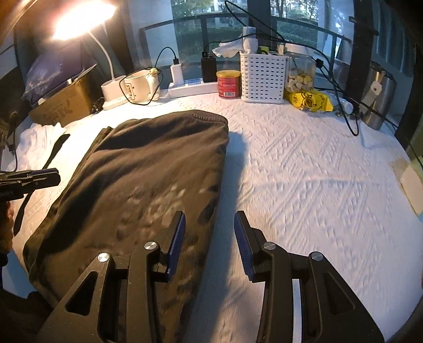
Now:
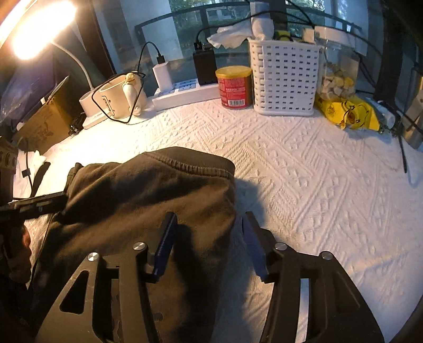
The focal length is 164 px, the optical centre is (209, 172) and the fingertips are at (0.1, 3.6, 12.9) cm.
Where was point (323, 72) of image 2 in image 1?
[288, 74]
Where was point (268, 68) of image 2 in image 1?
[250, 71]
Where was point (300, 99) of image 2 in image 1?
[272, 92]
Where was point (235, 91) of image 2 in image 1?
[229, 86]
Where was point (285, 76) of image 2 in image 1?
[261, 76]
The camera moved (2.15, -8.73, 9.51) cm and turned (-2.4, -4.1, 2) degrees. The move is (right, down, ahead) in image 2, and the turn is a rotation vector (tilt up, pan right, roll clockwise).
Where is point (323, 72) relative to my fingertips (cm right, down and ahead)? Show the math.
Match in image 1: (288, 74)
Lens distortion: too large to triangulate
Estimated depth ≈ 15.0 cm
Right of the camera ≈ 15.6 cm
Down from the camera ≈ -13.6 cm
From the fingertips = (right, down, depth) - fingertips = (15.6, -13.6, 15.0) - (0.1, 3.6, 12.9) = (15.5, -17.2, 2.1) cm
Between the fingers? no
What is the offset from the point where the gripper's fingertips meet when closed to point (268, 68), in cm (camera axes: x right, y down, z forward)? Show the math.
Match in image 1: (250, 71)
Lens distortion: too large to triangulate
Estimated depth ≈ 16.7 cm
Right of the camera ≈ 7.5 cm
Down from the camera ≈ -13.2 cm
From the fingertips = (right, down, depth) - fingertips = (7.5, -13.2, 16.7) - (0.1, 3.6, 12.9) = (7.4, -16.8, 3.8) cm
Between the fingers? no
